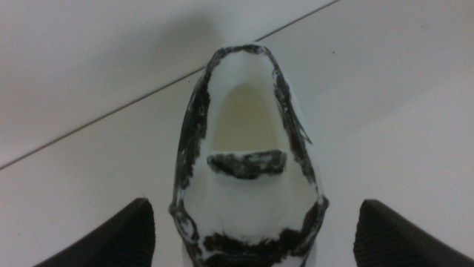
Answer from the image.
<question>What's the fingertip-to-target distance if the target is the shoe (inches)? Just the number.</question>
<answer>1.2</answer>
